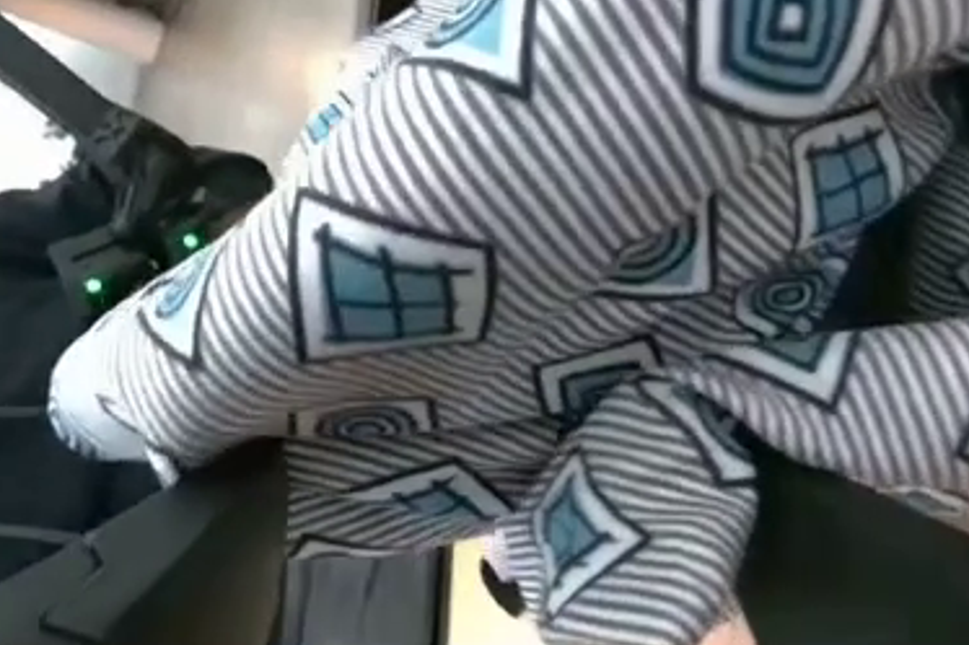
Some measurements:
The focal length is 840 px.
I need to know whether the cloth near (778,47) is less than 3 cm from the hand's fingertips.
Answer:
No.
